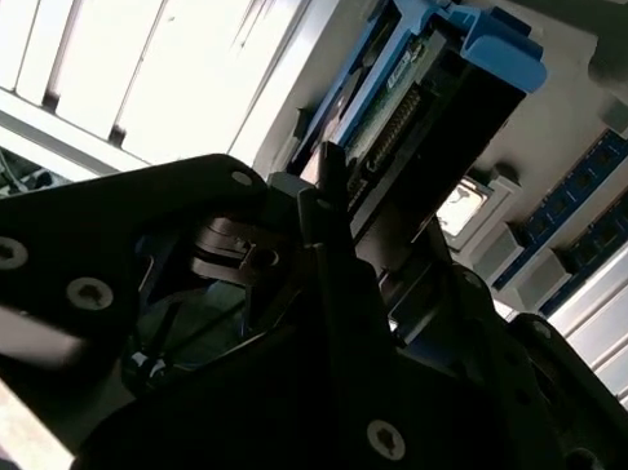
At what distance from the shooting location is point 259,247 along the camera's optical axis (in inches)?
4.32

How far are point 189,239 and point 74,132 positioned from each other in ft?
0.76

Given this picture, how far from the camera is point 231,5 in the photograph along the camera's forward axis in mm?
257

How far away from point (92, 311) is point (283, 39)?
8.87 inches

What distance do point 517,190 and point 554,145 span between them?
0.105 ft

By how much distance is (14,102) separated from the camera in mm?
288

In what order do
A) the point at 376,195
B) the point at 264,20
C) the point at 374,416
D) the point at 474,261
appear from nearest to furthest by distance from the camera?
1. the point at 374,416
2. the point at 376,195
3. the point at 264,20
4. the point at 474,261

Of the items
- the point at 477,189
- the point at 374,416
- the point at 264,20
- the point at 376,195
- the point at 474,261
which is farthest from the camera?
the point at 474,261

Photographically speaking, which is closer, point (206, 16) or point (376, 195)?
point (376, 195)

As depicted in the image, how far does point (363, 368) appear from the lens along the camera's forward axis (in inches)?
2.96

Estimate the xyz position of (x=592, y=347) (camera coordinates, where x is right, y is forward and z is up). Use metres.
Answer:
(0.198, 0.357, -0.080)

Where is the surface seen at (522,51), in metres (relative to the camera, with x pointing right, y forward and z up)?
(0.043, 0.104, 0.038)

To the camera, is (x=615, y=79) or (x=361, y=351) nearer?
(x=361, y=351)

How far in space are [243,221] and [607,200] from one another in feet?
0.87

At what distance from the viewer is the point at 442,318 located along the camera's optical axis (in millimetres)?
118

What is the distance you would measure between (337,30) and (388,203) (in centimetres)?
16.1

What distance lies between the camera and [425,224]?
0.13 metres

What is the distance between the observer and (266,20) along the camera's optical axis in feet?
0.85

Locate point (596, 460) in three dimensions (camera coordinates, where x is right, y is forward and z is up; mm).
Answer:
(52, 92, -42)

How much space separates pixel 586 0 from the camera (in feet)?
0.51

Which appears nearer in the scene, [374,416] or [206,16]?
[374,416]

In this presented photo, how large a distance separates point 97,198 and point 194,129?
0.21 m

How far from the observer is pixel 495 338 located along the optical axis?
0.10 meters
